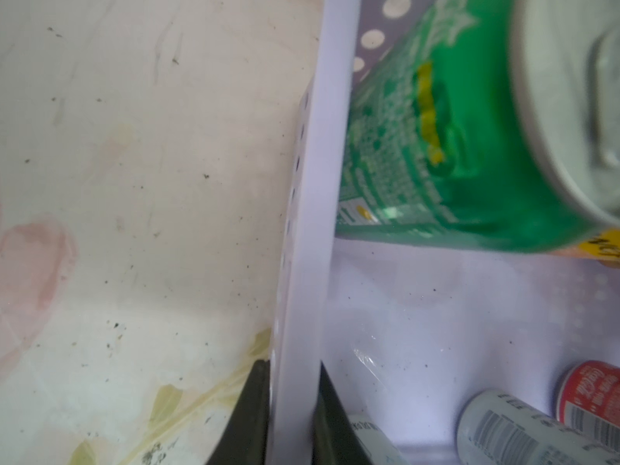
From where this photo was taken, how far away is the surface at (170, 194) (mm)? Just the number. 131
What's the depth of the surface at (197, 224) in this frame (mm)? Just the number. 136
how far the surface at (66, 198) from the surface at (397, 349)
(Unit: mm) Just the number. 199
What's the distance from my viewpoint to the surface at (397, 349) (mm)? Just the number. 171
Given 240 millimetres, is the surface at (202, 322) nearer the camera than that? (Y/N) Y
